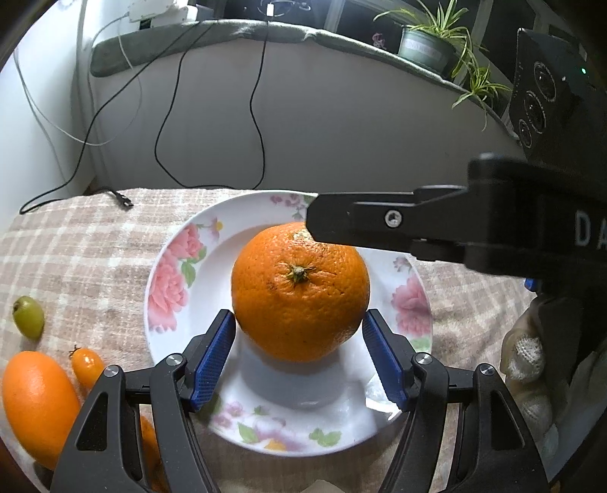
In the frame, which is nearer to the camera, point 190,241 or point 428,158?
point 190,241

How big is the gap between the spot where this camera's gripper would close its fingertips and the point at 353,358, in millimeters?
47

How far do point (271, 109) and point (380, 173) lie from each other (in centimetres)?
32.7

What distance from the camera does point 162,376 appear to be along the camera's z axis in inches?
2.45

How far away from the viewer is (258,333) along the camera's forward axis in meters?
0.102

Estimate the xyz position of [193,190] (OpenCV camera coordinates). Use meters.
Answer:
(-0.112, -0.065, 0.222)

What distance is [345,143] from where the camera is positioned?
1.594 ft

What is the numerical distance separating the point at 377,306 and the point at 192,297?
123mm

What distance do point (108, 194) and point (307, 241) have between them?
0.241 m

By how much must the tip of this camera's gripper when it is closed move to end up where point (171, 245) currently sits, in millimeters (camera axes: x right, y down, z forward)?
(-81, -39, 2)

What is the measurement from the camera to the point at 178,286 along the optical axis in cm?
12.6

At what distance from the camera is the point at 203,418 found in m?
0.079

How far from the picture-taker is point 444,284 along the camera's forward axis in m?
0.207

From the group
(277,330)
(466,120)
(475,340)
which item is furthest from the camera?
(466,120)

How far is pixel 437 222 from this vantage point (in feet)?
0.163

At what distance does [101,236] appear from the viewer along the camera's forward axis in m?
0.159

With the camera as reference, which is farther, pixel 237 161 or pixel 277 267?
pixel 237 161

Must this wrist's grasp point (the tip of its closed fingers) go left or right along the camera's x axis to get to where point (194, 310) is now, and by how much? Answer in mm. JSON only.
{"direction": "left", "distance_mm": 62}

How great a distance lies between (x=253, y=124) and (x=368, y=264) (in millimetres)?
386

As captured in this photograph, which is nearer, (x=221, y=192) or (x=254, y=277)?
(x=254, y=277)

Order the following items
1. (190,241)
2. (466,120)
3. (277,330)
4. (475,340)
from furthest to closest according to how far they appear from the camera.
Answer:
(466,120) > (475,340) > (190,241) > (277,330)

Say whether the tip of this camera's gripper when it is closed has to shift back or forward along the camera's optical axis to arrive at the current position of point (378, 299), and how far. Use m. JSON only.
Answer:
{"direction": "forward", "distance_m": 0.028}

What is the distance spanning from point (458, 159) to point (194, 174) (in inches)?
28.75

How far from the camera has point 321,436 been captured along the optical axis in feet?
0.284

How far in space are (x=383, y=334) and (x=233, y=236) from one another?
0.121 metres

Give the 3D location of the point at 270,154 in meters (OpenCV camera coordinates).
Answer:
(-0.064, -0.215, 0.480)

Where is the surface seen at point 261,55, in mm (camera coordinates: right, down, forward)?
(-68, -349, 301)
